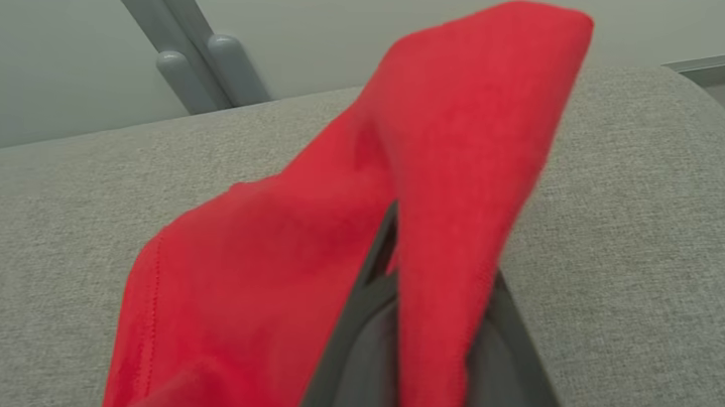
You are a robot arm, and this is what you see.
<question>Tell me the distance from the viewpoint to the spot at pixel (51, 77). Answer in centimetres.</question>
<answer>62.9cm</answer>
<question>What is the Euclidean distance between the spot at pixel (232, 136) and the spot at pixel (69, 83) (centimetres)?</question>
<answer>49.4cm</answer>
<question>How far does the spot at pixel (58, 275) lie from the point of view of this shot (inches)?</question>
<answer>9.2in</answer>
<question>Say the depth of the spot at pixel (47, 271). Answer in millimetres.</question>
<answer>236mm</answer>
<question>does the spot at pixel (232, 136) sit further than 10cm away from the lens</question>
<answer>yes</answer>
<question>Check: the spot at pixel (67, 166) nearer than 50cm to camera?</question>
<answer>yes</answer>
